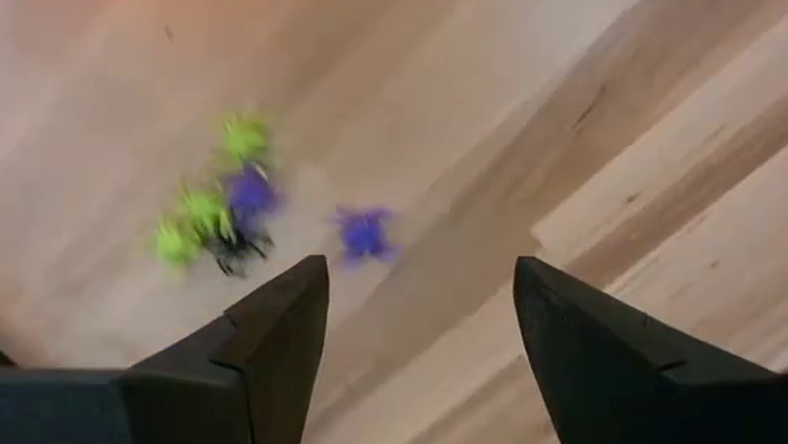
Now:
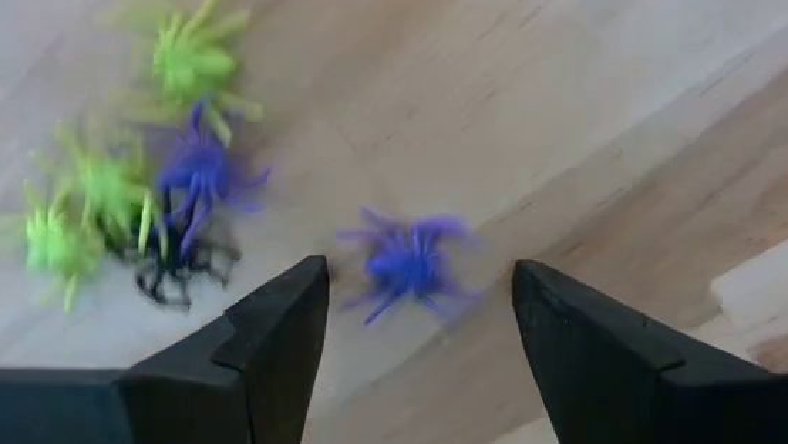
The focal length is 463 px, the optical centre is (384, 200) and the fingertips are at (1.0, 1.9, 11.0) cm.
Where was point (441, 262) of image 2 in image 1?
[382, 231]
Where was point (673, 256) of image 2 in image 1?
[507, 216]
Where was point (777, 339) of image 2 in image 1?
[578, 257]
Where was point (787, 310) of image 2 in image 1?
[578, 240]
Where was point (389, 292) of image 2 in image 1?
[355, 253]
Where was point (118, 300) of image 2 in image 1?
[206, 272]
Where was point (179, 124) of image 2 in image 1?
[238, 172]
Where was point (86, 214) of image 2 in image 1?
[188, 225]
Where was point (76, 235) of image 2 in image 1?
[182, 238]
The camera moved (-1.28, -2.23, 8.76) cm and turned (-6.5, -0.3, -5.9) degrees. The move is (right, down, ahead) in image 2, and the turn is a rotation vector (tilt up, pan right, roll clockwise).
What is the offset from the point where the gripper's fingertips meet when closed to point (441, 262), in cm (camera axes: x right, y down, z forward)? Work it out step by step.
Same point in image 1: (382, 231)
Lens distortion: small
Corrected for the turn = (382, 231) rotated by (6.5, 0.3, 5.9) degrees = (384, 178)
Shift in y = 178 - 262 = -84 px
Pixels from centre = 178 - 200 = -22 px
Depth = (focal length * move down - pixels from centre * move ahead) / shift = (463 * (-2.23) - (-22) * 8.76) / (-84) = (-1032.49 - (-192.72)) / (-84) = -839.77 / (-84) = 10.0 cm
Right of the camera = (x - centre x) * depth / focal length = (441 - 384) * 10.0 / 463 = 1.2 cm
Down from the camera = (y - centre y) * depth / focal length = (262 - 200) * 10.0 / 463 = 1.3 cm
Offset = (right, down, depth) - fingertips = (1.2, 1.3, 10.0) - (1.0, 1.9, 11.0) = (0.2, -0.6, -1.0) cm
Between the fingers? yes
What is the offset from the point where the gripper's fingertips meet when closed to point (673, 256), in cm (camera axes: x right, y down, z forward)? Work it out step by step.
Same point in image 1: (507, 216)
Lens distortion: small
Corrected for the turn = (507, 216) rotated by (6.5, 0.3, 5.9) degrees = (510, 176)
Shift in x = 510 - 673 = -163 px
Pixels from centre = 510 - 384 = 126 px
Depth = (focal length * move right - pixels from centre * move ahead) / shift = (463 * (-1.28) - 126 * 8.76) / (-163) = (-592.64 - 1103.76) / (-163) = -1696.4 / (-163) = 10.4 cm
Right of the camera = (x - centre x) * depth / focal length = (673 - 384) * 10.4 / 463 = 6.5 cm
Down from the camera = (y - centre y) * depth / focal length = (256 - 200) * 10.4 / 463 = 1.3 cm
Offset = (right, down, depth) - fingertips = (6.5, 1.3, 10.4) - (1.0, 1.9, 11.0) = (5.5, -0.6, -0.6) cm
Between the fingers? no
